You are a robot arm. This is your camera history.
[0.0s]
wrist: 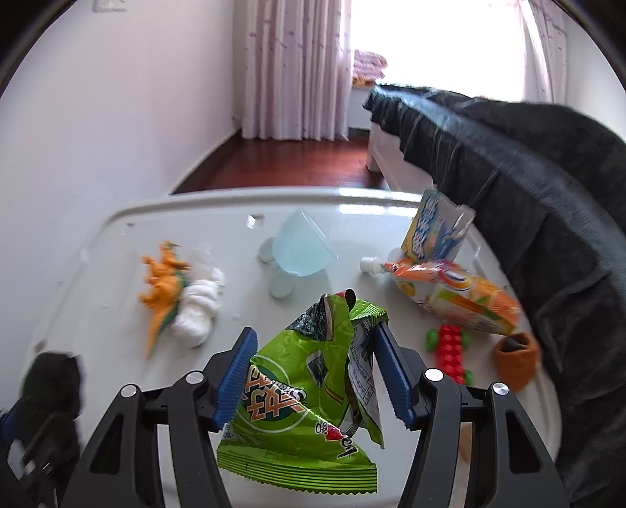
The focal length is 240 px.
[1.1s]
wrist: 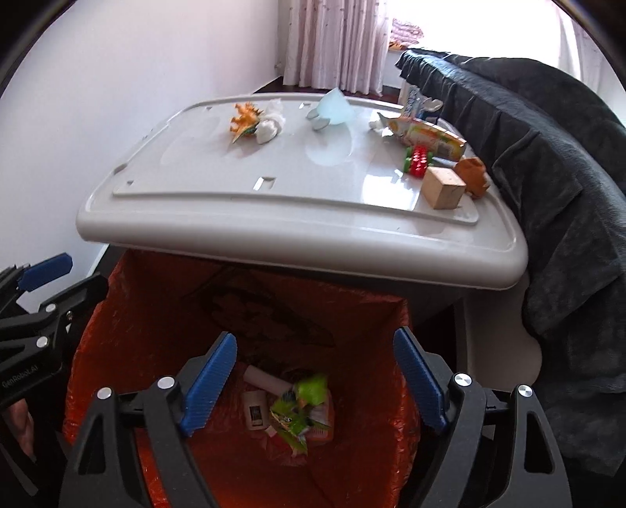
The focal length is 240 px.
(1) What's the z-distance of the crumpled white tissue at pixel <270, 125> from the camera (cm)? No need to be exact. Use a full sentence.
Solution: The distance between the lens and the crumpled white tissue at pixel <270, 125> is 30 cm.
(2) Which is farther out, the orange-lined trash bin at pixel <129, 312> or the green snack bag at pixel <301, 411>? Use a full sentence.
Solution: Between the orange-lined trash bin at pixel <129, 312> and the green snack bag at pixel <301, 411>, the greater distance from the camera belongs to the green snack bag.
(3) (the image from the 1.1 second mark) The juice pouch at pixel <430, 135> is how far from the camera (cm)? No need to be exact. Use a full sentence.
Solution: Looking through the camera, the juice pouch at pixel <430, 135> is about 27 cm away.
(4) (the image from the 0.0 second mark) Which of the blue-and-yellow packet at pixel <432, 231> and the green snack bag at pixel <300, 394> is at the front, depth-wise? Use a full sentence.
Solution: Weighing the blue-and-yellow packet at pixel <432, 231> against the green snack bag at pixel <300, 394> for camera distance, the nearer is the green snack bag.
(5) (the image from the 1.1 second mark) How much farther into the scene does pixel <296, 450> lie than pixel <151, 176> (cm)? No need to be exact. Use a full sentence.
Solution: The front-to-back separation from pixel <151, 176> back to pixel <296, 450> is 9 cm.
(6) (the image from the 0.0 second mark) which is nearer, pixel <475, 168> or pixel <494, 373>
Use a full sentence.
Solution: For pixel <475, 168> versus pixel <494, 373>, closer to the camera is pixel <494, 373>.
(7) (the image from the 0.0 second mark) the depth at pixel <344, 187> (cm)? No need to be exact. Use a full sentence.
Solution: The z-distance from the camera to pixel <344, 187> is 115 cm.
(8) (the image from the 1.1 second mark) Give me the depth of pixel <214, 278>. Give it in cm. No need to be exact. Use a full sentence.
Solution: The distance from the camera to pixel <214, 278> comes out to 26 cm.
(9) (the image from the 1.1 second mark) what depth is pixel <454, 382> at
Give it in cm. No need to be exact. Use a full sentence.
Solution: Looking through the camera, pixel <454, 382> is about 7 cm away.
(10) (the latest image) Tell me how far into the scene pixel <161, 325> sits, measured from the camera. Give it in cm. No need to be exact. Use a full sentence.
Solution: In camera coordinates, pixel <161, 325> has a depth of 32 cm.
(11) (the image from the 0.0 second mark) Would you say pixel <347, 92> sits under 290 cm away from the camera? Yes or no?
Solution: yes
